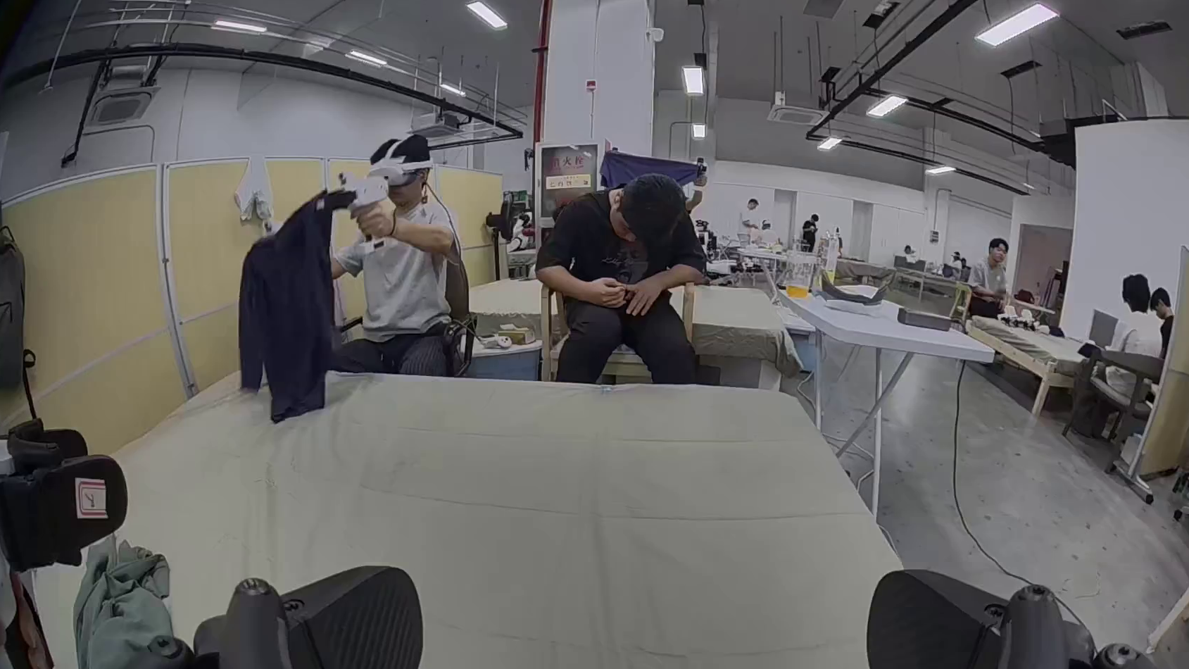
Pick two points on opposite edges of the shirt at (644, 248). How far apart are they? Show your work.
True size ≈ 57.0 cm
Opposite edges: (554, 226), (705, 264)
Size in the image = √((705 − 554)² + (264 − 226)²) = 156 px
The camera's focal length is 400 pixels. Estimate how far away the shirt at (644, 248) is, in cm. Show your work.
Depth = focal length × true size / size in the image = 400 × 57.0 / 156 = 146.2 cm
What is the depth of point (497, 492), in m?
0.597
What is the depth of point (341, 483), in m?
0.563
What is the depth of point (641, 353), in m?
1.360
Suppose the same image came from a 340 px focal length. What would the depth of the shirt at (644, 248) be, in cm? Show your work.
Depth = focal length × true size / size in the image = 340 × 57.0 / 156 = 124.2 cm
